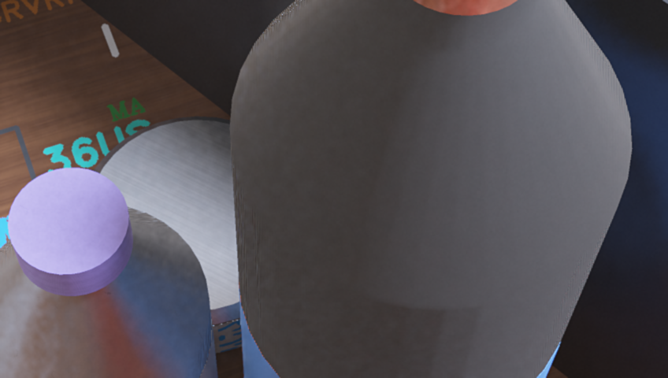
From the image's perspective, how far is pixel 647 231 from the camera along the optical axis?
44.1cm

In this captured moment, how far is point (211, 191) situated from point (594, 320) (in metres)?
0.144

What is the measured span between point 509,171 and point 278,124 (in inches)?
1.93

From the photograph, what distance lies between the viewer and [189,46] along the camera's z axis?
1.901ft

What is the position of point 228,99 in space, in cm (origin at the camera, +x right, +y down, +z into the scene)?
(-4.1, -3.5, 58.9)

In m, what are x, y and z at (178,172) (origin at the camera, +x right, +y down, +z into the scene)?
(-0.056, -0.006, 0.547)

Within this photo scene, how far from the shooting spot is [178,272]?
0.416 metres

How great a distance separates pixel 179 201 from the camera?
541 millimetres

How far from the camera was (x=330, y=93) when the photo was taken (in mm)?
294

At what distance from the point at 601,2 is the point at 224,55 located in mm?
212

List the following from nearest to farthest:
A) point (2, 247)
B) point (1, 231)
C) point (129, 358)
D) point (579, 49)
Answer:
point (579, 49), point (129, 358), point (2, 247), point (1, 231)

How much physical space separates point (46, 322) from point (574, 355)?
21.5 centimetres

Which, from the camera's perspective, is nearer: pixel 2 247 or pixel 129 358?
pixel 129 358

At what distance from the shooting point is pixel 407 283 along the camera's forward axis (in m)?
0.306

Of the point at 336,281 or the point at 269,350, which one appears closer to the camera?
the point at 336,281

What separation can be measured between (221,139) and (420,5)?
11.46 inches

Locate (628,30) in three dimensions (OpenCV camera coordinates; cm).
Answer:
(7.4, -4.0, 38.0)

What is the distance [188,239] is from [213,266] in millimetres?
14

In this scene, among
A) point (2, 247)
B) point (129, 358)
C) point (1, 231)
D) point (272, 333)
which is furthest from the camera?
point (1, 231)

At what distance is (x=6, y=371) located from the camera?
41.0 centimetres

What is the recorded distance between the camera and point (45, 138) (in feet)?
1.943

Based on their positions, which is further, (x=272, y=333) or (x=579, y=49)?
(x=272, y=333)

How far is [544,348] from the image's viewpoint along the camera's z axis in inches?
14.25
